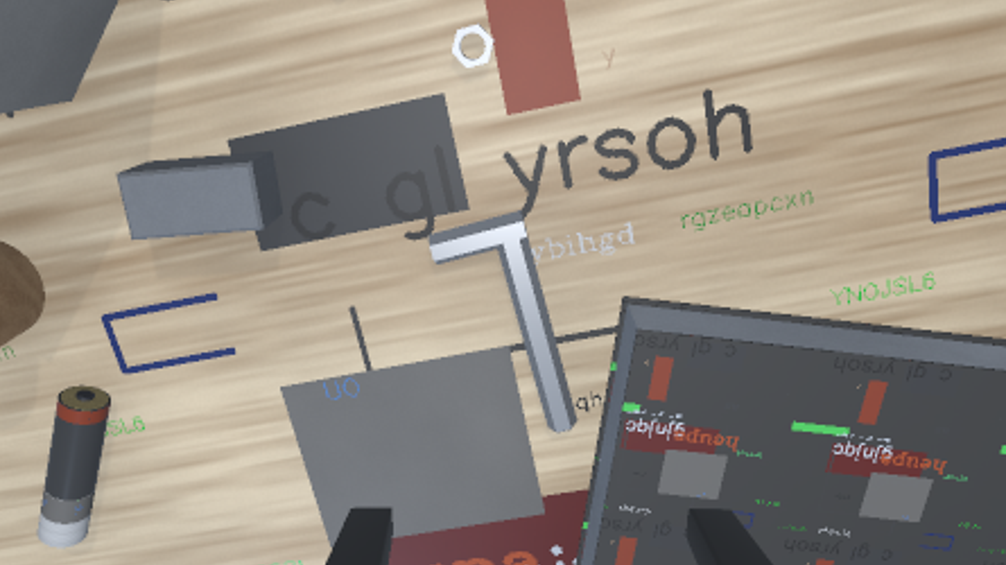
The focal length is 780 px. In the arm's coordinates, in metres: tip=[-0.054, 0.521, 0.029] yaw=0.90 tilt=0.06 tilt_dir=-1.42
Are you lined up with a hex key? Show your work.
Hex key: pixel (523, 299)
Going straight down, the gripper lands at: (524, 289)
Gap right in the picture ≈ 0.000 m
Gap up in the picture ≈ -0.003 m
Picture right, in the arm's axes = (cos(yaw), sin(yaw)) = (cos(0.90), sin(0.90)) = (0.622, 0.783)
Picture up, in the arm's axes = (-sin(yaw), cos(yaw)) = (-0.783, 0.622)
Move = gap right · picture right + gap up · picture up = 0.000 · (0.622, 0.783) + (-0.003) · (-0.783, 0.622) = (0.002, -0.002) m
New position = tip + move = (-0.054, 0.521) + (0.002, -0.002) = (-0.052, 0.519) m
Length of the move = √(0.002² + (-0.002)²) = 0.003 m
Lined up (within 0.02 m)? 0.003 < 0.02, so yes
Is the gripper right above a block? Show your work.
Block: pixel (200, 195)
Going straight down, the gripper lands at: (524, 289)
Gap right in the picture ≈ -0.083 m
Gap up in the picture ≈ 0.027 m
Picture right, in the arm's axes = (cos(yaw), sin(yaw)) = (cos(0.90), sin(0.90)) = (0.622, 0.783)
Picture up, in the arm's axes = (-sin(yaw), cos(yaw)) = (-0.783, 0.622)
Move = gap right · picture right + gap up · picture up = -0.083 · (0.622, 0.783) + 0.027 · (-0.783, 0.622) = (-0.073, -0.048) m
New position = tip + move = (-0.054, 0.521) + (-0.073, -0.048) = (-0.127, 0.473) m
Length of the move = √((-0.073)² + (-0.048)²) = 0.087 m
Lined up (within 0.02 m)? 0.087 ≥ 0.02, so no
